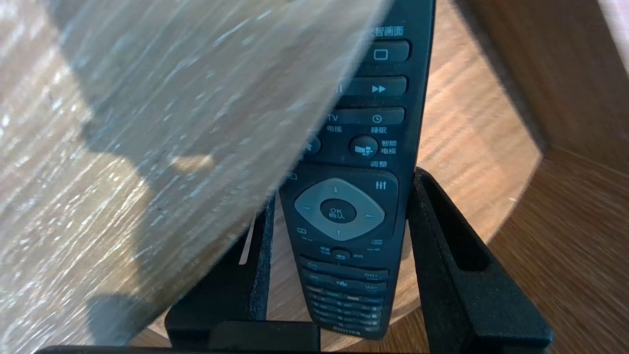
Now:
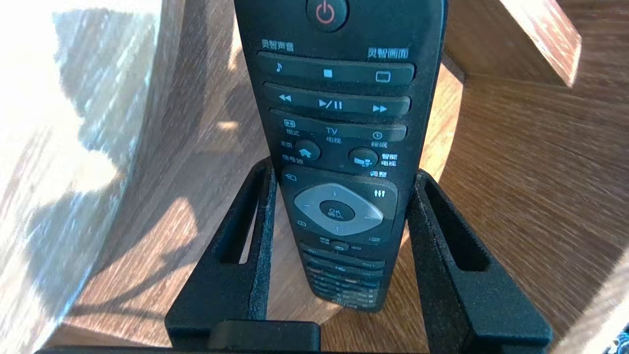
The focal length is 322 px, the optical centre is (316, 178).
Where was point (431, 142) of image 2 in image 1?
[491, 202]
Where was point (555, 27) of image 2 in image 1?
out of view
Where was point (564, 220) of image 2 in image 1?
out of view
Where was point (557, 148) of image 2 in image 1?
out of view
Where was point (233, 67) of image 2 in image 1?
hidden
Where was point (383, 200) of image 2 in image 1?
on the gripper
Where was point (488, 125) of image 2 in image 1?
[562, 203]
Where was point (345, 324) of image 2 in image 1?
out of view
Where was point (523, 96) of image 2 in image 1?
[615, 187]
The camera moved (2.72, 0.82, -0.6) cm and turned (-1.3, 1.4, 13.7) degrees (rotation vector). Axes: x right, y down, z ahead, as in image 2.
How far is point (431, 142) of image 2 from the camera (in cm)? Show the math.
Same point in image 1: (491, 202)
Lens distortion: small
Without the rotation = (491, 202) rotated by (1.3, -1.4, -13.7) degrees = (481, 154)
Disparity in x = 481 - 431 = 50 px
Pixels from centre = 481 - 316 = 165 px
Depth = (focal length * move right - pixels from centre * move ahead) / disparity = (322 * 2.72 - 165 * (-0.6)) / 50 = (875.84 - (-99)) / 50 = 974.84 / 50 = 19.5 cm
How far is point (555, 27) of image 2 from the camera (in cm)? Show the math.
Same point in image 1: out of view, so can't triangulate
Estimated depth ≈ 11.1 cm
